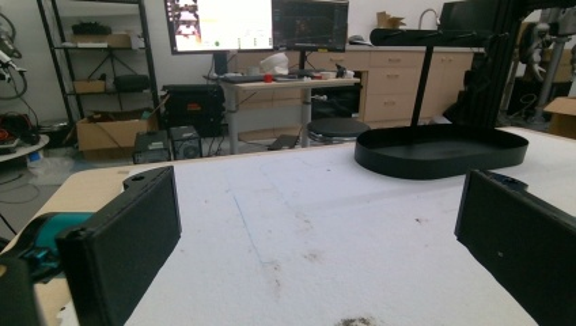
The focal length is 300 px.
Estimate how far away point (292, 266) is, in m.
0.238
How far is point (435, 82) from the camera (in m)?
3.152
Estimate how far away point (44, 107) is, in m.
2.707
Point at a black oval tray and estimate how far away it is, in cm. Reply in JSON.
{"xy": [432, 151], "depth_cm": 50.6}
